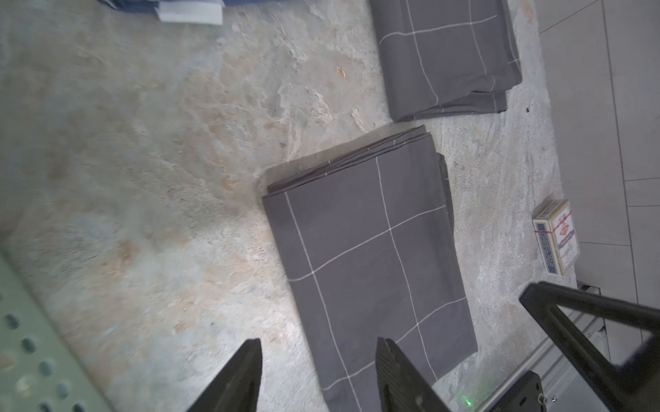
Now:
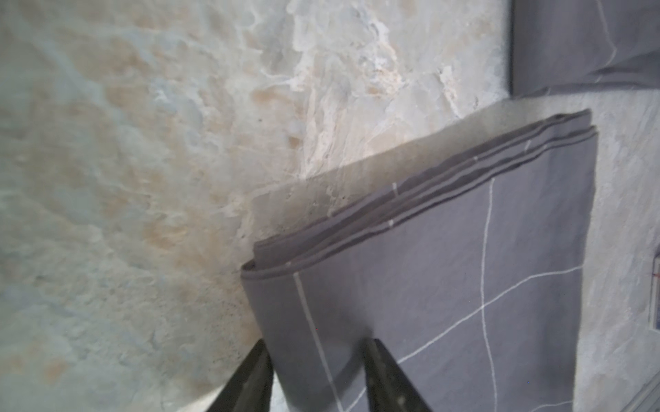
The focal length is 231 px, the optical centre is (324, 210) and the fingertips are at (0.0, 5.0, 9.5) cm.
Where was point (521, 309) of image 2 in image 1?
[416, 233]
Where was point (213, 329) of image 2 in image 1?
[248, 231]
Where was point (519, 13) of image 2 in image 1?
[390, 83]
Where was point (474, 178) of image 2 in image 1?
[366, 156]
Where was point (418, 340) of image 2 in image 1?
[352, 242]
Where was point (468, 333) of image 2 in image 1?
[383, 244]
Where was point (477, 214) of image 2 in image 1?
[372, 174]
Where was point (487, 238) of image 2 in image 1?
[382, 187]
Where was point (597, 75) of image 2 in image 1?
[441, 108]
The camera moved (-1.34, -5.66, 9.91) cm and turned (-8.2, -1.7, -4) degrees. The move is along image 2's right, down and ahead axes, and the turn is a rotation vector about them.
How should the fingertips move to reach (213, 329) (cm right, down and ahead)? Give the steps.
Match in image 1: (248, 231)
Lens distortion: small
With the camera's turn undone = (248, 231) rotated by (8.2, 1.7, 4) degrees = (255, 193)
Disparity in y = 193 − 329 = -136 px
Pixels from centre = 193 − 210 = -17 px
Depth = (focal length × move down − pixels from centre × move ahead) ÷ disparity = (231 × (-5.66) − (-17) × 9.91) ÷ (-136) = (-1307.46 − (-168.47)) ÷ (-136) = -1138.99 ÷ (-136) = 8.4 cm
Right of the camera ≈ -4.0 cm
Down from the camera ≈ 4.0 cm
Offset = (right, down, depth) − fingertips = (-4.0, 4.0, 8.4) − (0.0, 5.0, 9.5) = (-4.0, -1.0, -1.1) cm
If I closed now, would that point be between the fingertips? maybe
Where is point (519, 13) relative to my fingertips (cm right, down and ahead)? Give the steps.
Match in image 1: (390, 83)
Lens distortion: small
With the camera's turn undone = (390, 83) rotated by (8.2, 1.7, 4) degrees = (415, 40)
Disparity in x = 415 − 519 = -104 px
Pixels from centre = 415 − 324 = 91 px
Depth = (focal length × move right − pixels from centre × move ahead) ÷ disparity = (231 × (-1.34) − 91 × 9.91) ÷ (-104) = (-309.54 − 901.81) ÷ (-104) = -1211.35 ÷ (-104) = 11.6 cm
Right of the camera ≈ 9.8 cm
Down from the camera ≈ -9.3 cm
Offset = (right, down, depth) − fingertips = (9.8, -9.3, 11.6) − (0.0, 5.0, 9.5) = (9.8, -14.3, 2.1) cm
If I closed now, would that point be between the fingertips? no
